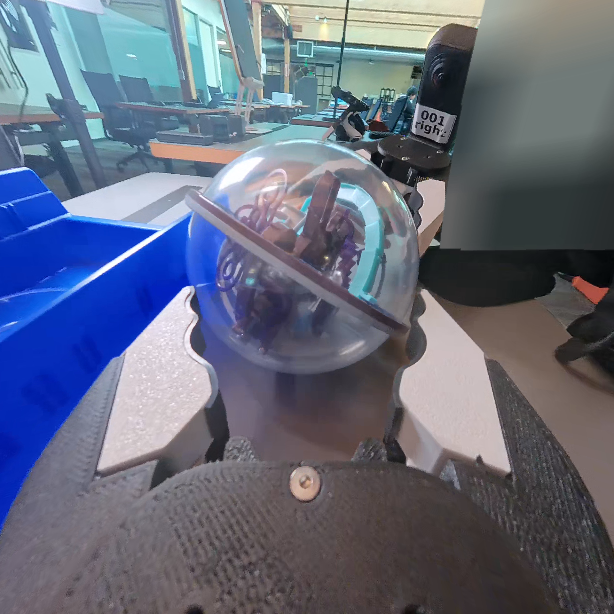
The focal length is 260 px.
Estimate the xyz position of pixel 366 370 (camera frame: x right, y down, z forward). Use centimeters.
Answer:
(5.0, 5.4, 21.8)

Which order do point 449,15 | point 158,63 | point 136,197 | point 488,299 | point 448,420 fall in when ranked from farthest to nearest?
point 449,15
point 158,63
point 136,197
point 488,299
point 448,420

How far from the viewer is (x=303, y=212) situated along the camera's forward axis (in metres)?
0.121

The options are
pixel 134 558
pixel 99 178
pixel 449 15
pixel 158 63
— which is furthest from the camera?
pixel 449 15

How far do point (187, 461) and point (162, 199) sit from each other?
1.948 feet

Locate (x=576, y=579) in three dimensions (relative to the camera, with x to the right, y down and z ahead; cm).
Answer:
(4.4, 4.5, 4.2)

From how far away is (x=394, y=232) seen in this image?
130 mm

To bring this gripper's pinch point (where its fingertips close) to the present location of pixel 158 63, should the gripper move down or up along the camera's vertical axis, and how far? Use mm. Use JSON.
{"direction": "up", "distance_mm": 4240}

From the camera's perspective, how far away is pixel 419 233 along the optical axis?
193 mm

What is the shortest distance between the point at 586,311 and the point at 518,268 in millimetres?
1827

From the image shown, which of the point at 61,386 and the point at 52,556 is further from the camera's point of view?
the point at 61,386

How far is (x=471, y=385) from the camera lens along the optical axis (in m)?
0.075

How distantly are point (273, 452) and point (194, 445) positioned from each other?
0.113m

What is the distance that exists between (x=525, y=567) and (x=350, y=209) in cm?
12.4

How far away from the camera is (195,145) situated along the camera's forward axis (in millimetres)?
671

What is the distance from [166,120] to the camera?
2938 millimetres

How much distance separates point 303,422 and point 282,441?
18mm

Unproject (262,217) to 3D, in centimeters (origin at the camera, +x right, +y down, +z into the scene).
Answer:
(-2.1, -4.2, 11.9)

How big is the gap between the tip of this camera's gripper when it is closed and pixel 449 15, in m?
7.602

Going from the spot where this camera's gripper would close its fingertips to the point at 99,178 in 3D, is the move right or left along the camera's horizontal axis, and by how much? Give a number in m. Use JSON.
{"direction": "left", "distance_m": 0.484}

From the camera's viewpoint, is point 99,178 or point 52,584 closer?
point 52,584

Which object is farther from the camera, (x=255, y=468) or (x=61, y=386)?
(x=61, y=386)

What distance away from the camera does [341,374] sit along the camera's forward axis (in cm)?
21.3

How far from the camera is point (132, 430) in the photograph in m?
0.063

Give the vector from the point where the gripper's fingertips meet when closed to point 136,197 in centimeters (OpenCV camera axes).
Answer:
(-34.9, -21.1, 37.5)

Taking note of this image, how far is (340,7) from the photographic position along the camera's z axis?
4900mm

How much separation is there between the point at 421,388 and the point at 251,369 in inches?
6.30
